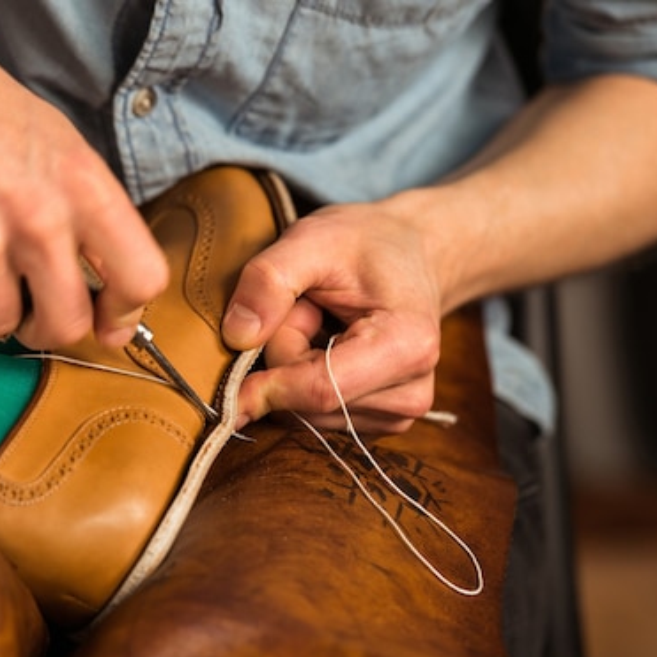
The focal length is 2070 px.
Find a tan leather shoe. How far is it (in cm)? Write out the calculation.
Pixel: (126, 415)
Opposite edges: (34, 592), (257, 174)
Span in pixels = sqrt((257 - 34)^2 + (592 - 174)^2) = 474 px
Real span: about 24.0 cm
Distance from the camera = focal length * real span / span in pixels = 2070 * 24.0 / 474 = 104.8 cm
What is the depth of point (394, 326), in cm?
112.8
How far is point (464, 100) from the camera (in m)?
1.43
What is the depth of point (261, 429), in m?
1.15
